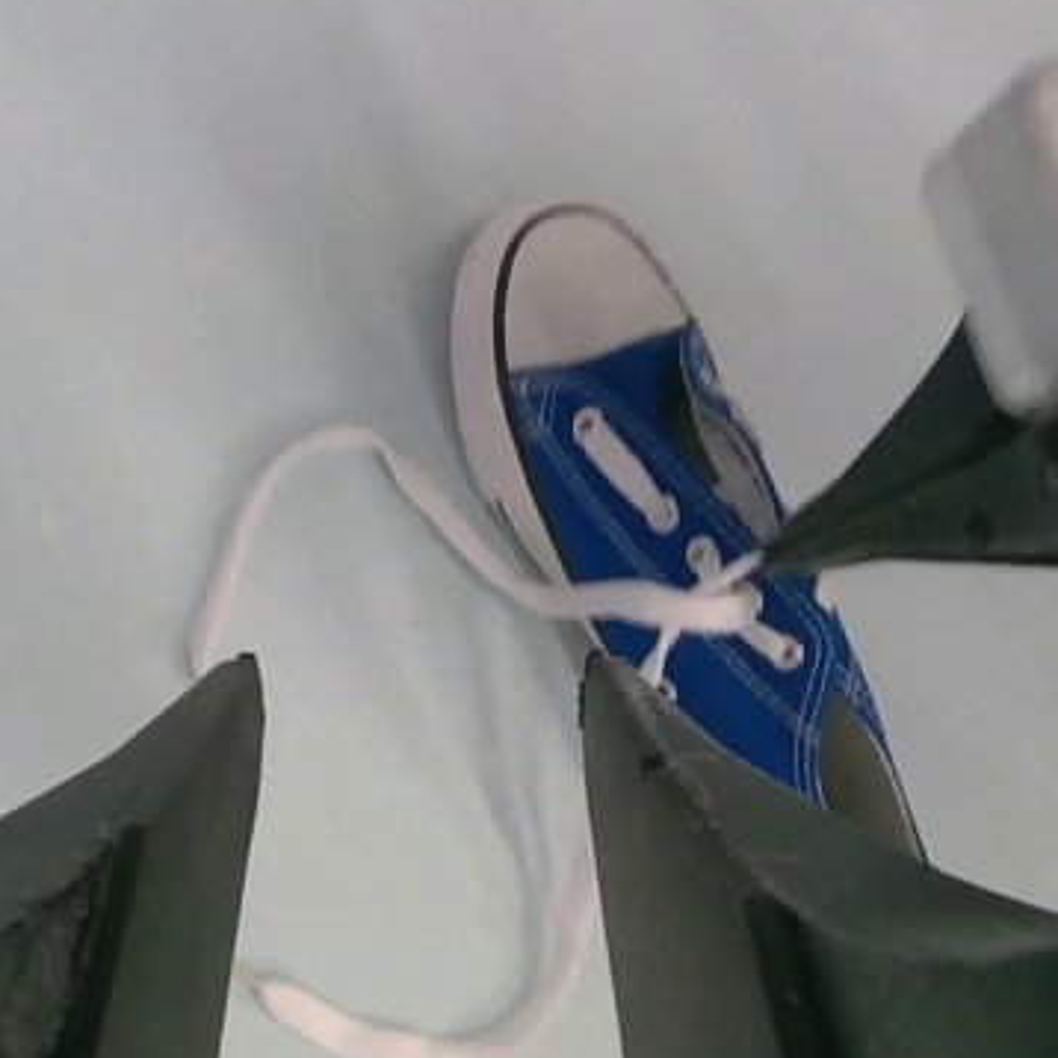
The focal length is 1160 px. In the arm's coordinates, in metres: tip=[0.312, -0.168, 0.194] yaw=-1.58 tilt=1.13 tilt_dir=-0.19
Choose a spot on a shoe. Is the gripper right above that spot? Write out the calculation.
Shoe: pixel (613, 453)
Going straight down, the gripper lands at: (181, 736)
Offset right in the image ~ 0.111 m
Offset up in the image ~ 0.079 m
Image right, in the arm's axes = (cos(yaw), sin(yaw)) = (cos(-1.58), sin(-1.58)) = (-0.009, -1.000)
Image up, in the arm's axes = (-sin(yaw), cos(yaw)) = (1.000, -0.009)
Move = offset right * image right + offset up * image up = 0.111 * (-0.009, -1.000) + 0.079 * (1.000, -0.009) = (0.078, -0.112) m
Target = tip + move = (0.312, -0.168) + (0.078, -0.112) = (0.390, -0.280) m
Distance to move = sqrt(0.078**2 + (-0.112)**2) = 0.136 m
Lined up (within 0.02 m)? 0.136 >= 0.02, so no
